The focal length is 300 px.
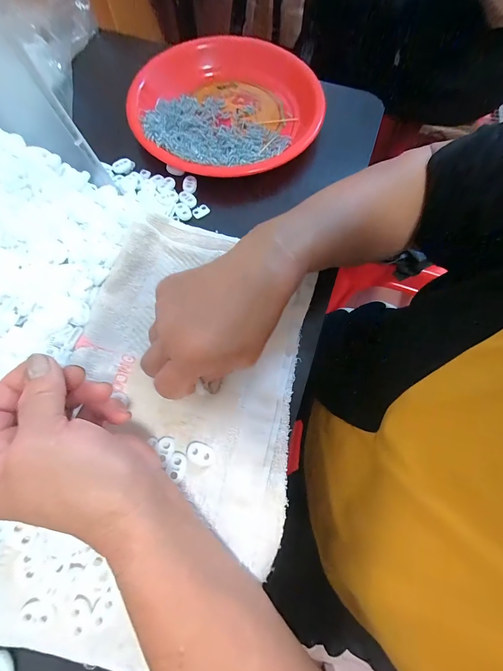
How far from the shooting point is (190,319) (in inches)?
7.04

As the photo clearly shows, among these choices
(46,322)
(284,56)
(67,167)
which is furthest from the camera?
(284,56)

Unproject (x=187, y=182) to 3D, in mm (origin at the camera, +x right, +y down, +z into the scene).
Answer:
(-73, -173, 335)

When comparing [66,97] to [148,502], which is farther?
[66,97]

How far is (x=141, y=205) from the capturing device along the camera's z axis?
311 millimetres

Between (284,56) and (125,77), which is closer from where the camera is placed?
(284,56)

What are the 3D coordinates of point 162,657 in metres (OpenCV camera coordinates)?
(-0.045, 0.162, 0.149)

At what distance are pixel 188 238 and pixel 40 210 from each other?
0.436ft

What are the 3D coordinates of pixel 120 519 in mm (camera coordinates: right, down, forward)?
(-66, 93, 150)

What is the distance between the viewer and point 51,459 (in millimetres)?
145

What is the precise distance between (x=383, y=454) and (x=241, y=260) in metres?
0.18

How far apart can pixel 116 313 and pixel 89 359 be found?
0.05m

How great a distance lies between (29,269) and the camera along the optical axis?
0.26m

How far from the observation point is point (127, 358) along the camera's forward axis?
0.881ft

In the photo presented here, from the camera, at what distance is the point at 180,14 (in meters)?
0.61

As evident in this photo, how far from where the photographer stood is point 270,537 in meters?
0.23

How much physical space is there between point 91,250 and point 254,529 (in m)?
0.28

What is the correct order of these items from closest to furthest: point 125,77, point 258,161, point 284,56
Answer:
point 258,161
point 284,56
point 125,77

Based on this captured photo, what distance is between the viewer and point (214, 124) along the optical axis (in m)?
0.36

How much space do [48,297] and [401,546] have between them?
1.076ft

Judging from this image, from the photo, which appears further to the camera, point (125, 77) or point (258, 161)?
point (125, 77)

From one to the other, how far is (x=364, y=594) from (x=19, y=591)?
24.4 cm

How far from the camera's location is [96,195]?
0.30 m
